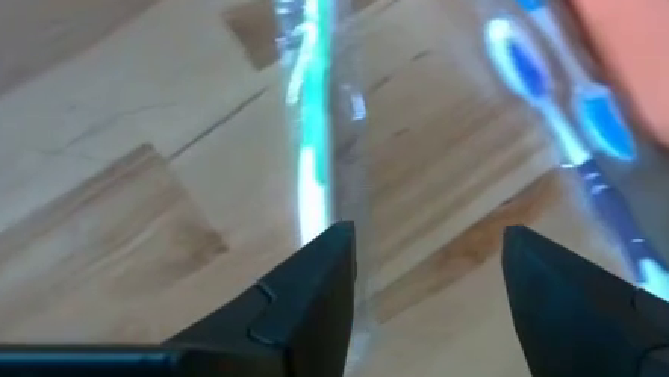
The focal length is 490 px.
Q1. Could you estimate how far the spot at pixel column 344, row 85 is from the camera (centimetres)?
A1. Estimated at 16.4 cm.

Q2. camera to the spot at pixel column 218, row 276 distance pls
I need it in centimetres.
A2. 17.2 cm or so.

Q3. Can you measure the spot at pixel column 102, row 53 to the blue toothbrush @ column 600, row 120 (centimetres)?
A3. Straight line: 16.8 cm.

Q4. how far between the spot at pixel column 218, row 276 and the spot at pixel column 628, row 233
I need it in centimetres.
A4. approx 16.4 cm

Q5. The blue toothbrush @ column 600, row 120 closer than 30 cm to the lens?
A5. Yes.

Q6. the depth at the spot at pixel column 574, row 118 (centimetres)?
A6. Approximately 17.8 cm.

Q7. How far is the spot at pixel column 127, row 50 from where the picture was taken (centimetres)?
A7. 15.1 cm or so.

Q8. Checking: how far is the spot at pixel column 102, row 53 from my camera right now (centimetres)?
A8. I'd say 15.0 cm.

